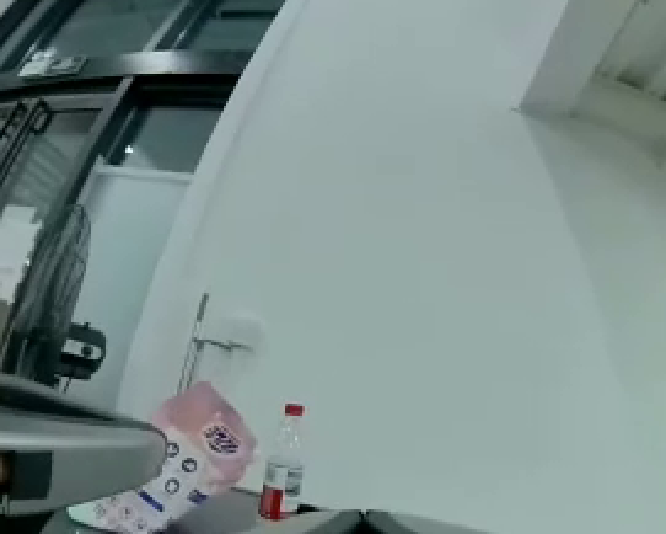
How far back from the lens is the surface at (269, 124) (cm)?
143.2 centimeters
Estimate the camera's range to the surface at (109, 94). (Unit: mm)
2059 millimeters
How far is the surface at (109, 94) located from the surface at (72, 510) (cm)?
237.7 centimeters
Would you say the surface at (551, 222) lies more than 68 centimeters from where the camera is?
Yes
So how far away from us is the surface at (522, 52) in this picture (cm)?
144.0 centimeters
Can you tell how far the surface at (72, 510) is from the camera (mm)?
384 millimeters
